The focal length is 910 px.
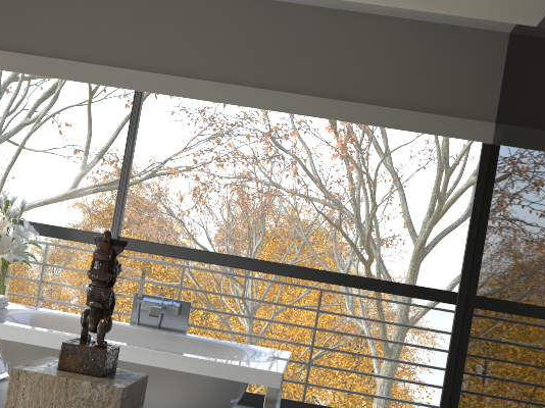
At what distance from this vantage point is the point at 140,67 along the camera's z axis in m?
6.81

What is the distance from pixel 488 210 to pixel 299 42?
6.06ft

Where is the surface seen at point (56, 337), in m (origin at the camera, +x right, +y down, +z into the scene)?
(-1.16, 0.72, 4.80)

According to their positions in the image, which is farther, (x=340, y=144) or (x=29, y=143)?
(x=340, y=144)

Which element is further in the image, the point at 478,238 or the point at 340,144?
the point at 340,144

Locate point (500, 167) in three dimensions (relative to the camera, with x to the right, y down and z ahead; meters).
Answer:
(1.52, -0.24, 6.11)

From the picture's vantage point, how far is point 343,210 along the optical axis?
1994 cm

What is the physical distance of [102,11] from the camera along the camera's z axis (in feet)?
22.5

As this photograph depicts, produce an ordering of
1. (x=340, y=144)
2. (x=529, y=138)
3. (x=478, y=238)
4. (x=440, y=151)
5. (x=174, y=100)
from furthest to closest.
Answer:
(x=440, y=151)
(x=340, y=144)
(x=174, y=100)
(x=478, y=238)
(x=529, y=138)

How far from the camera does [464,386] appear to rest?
19.8 feet

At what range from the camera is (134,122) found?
679 centimetres

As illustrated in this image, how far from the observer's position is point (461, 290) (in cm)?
657

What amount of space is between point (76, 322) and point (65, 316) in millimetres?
86

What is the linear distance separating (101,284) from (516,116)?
4.12 m

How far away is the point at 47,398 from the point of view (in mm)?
2193

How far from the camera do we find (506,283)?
5263mm

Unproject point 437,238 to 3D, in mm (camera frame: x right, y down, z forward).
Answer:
(3593, 753, 19898)

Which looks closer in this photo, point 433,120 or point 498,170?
point 498,170

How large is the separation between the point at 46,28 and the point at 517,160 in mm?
3626

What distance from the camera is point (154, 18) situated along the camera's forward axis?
684 centimetres

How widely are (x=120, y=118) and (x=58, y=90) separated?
11.0 metres

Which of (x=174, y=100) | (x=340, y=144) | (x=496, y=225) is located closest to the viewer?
(x=496, y=225)

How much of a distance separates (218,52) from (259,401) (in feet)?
8.55
